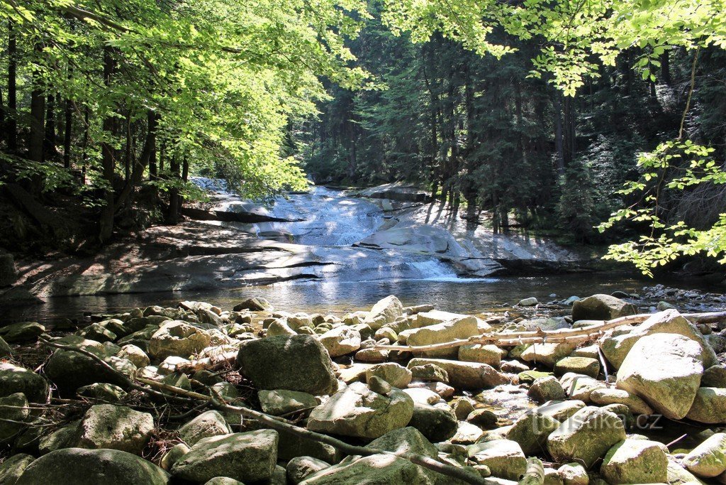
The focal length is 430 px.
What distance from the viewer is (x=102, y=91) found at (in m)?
5.81

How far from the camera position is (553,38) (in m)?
4.19

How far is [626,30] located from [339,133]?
136 feet

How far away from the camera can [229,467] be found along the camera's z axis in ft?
8.23

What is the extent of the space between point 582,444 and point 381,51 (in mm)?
38630

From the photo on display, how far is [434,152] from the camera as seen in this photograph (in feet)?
85.4

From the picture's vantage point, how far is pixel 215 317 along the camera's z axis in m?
7.33

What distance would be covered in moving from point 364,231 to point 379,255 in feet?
16.1

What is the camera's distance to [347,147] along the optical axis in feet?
135

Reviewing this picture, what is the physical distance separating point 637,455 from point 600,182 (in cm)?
1819

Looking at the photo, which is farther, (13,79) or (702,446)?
(13,79)

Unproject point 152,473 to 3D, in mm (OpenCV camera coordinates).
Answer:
(-1143, 1256, 2355)

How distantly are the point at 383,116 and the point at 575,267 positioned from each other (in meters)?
17.3

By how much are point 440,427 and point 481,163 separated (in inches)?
799

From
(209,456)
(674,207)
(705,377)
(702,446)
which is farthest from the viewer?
(674,207)

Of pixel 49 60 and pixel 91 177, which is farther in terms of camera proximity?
pixel 91 177

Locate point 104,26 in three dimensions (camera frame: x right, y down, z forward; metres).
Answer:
(-3.44, -2.87, 5.77)

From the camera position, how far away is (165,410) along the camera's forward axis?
10.8 ft

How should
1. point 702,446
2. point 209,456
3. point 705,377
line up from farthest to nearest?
point 705,377 → point 702,446 → point 209,456

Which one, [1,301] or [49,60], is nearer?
[49,60]

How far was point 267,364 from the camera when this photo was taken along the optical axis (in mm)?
3930

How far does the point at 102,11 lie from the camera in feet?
21.3

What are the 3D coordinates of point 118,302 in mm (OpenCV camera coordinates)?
(-6531, 1592, 11586)
